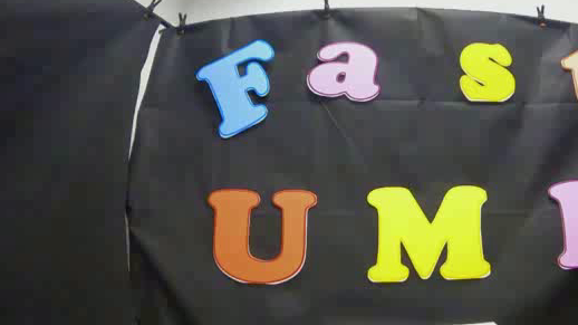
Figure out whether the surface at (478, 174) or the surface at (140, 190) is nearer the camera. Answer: surface at (478, 174)
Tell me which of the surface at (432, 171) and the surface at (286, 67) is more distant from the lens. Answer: surface at (286, 67)
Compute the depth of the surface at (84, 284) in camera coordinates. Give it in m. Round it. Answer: 0.80
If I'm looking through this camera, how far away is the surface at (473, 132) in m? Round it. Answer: 0.90
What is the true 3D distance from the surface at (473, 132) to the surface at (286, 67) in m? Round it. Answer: 0.60
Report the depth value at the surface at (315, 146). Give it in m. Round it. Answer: 0.98
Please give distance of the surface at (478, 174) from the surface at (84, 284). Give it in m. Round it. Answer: 1.13
